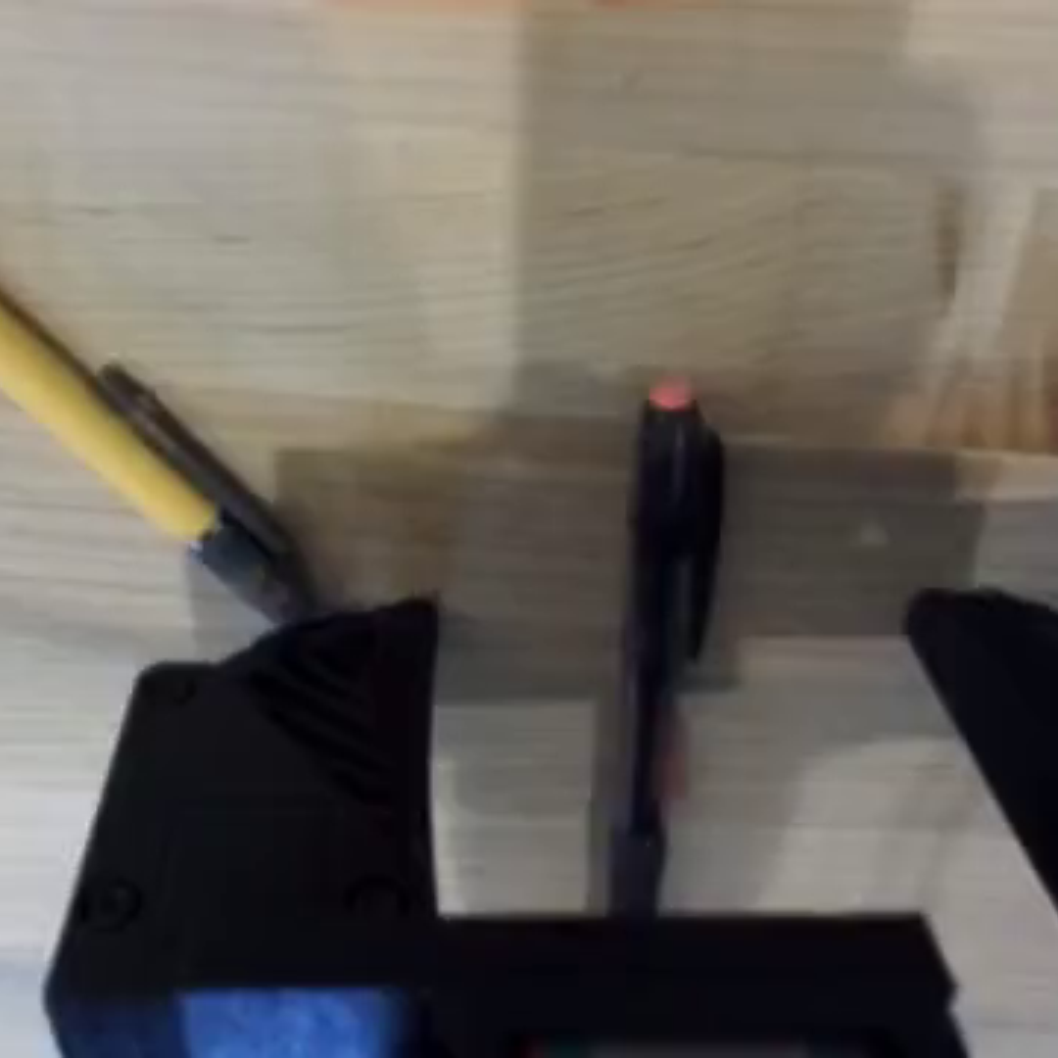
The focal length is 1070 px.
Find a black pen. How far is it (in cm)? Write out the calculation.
Pixel: (677, 512)
Edges: (624, 646), (698, 651)
Span in the image = sqrt((698 - 624)^2 + (651 - 646)^2) = 74 px
Real span ≈ 1.4 cm
Depth = focal length * real span / span in the image = 1070 * 1.4 / 74 = 20.2 cm
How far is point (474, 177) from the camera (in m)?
0.169
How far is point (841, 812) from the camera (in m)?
0.235
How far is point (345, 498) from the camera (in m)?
0.194
